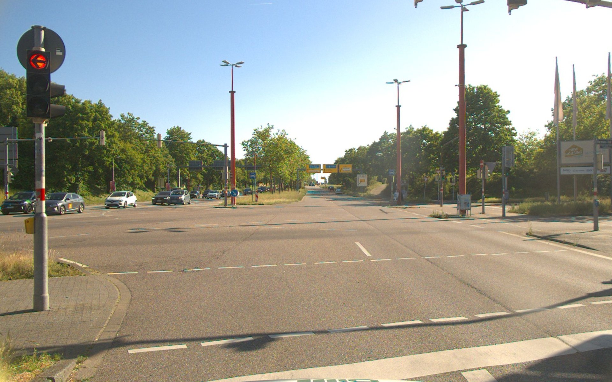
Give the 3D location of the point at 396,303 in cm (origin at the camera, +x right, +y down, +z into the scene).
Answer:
(120, 155, 722)

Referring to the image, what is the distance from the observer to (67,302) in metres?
7.18

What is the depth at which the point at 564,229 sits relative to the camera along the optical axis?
20.8m

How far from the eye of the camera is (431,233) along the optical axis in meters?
18.3

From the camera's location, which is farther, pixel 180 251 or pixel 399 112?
pixel 399 112

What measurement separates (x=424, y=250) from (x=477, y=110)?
5617cm

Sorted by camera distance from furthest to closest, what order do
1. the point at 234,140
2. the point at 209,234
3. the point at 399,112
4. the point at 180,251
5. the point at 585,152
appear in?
the point at 399,112 → the point at 234,140 → the point at 585,152 → the point at 209,234 → the point at 180,251

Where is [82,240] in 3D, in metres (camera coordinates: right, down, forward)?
(-6.93, 1.51, 15.61)

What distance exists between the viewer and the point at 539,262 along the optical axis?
11.4 m

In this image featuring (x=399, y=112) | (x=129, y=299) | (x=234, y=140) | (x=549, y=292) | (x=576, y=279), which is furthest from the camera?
(x=399, y=112)

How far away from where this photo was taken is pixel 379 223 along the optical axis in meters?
23.4

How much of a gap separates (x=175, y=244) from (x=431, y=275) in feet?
25.4

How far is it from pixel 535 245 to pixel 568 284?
6.59 metres

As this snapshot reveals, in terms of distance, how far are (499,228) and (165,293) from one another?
1599 centimetres

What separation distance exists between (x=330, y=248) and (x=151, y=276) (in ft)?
18.2

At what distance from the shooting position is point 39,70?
6.35m

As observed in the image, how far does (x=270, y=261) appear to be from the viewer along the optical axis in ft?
37.4

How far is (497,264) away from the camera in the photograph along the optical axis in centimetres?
1121

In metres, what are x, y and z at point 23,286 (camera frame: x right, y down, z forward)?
(-4.70, 1.53, 8.42)

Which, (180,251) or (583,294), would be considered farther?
(180,251)

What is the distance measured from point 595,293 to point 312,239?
932 cm

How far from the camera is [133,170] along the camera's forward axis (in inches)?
2994

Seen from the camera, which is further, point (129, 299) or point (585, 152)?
point (585, 152)
